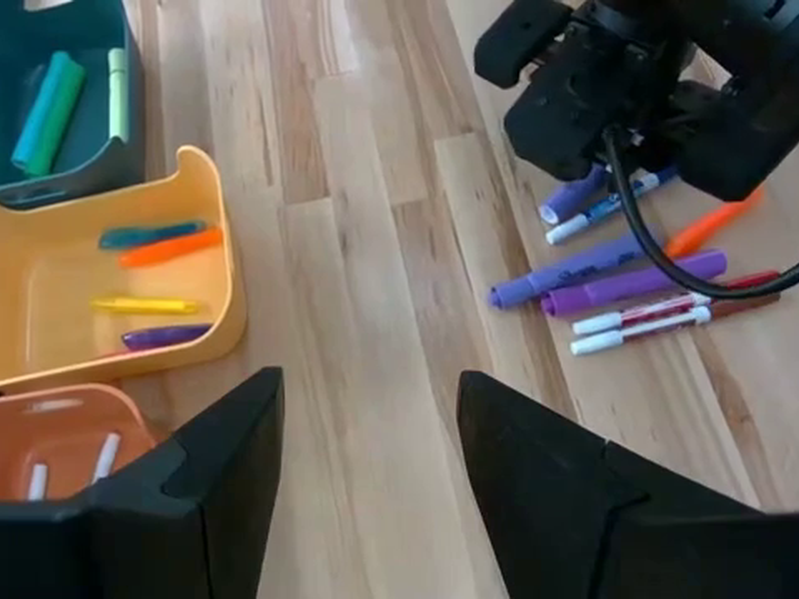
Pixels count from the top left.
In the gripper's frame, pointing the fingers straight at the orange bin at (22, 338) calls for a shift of 9.9 inches to the left and 4.4 inches down.
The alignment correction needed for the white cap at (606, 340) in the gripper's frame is 6.8 inches to the right and 3.5 inches down.
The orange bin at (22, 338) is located 15.6 inches from the end effector's fingertips.
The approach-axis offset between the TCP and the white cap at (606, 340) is 9.2 inches.
